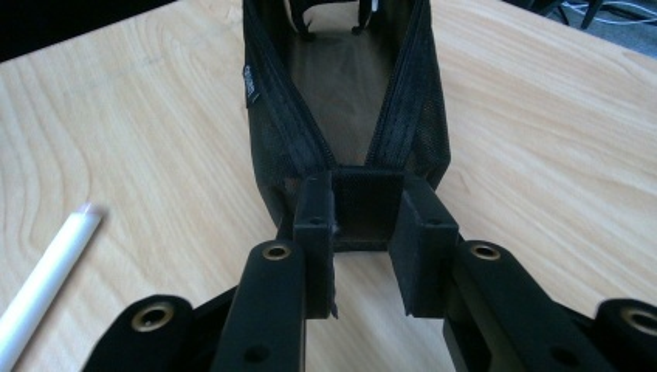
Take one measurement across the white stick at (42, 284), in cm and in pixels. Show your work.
Actual size ≈ 1.3 cm
Edge pixels: (29, 276), (56, 293)
Apparent size = sqrt((56 - 29)^2 + (293 - 276)^2) = 32 px
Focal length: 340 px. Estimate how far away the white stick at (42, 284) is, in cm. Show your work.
Distance = focal length * actual size / apparent size = 340 * 1.3 / 32 = 13.8 cm
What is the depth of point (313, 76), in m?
0.24
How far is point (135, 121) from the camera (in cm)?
22.1
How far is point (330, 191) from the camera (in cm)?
9.0
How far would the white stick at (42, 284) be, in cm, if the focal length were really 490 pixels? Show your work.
Distance = focal length * actual size / apparent size = 490 * 1.3 / 32 = 19.9 cm
